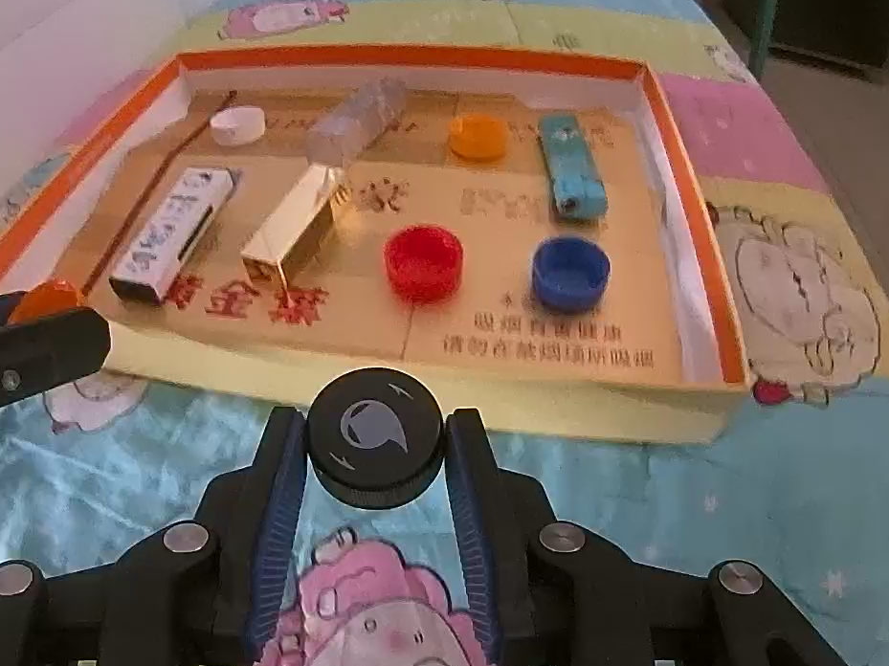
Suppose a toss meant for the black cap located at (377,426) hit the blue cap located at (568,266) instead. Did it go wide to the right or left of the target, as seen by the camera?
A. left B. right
B.
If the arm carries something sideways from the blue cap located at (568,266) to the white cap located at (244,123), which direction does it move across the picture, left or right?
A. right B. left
B.
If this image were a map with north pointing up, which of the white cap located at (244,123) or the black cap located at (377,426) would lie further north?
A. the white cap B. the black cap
A.
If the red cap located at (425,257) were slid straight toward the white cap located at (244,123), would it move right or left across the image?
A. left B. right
A.
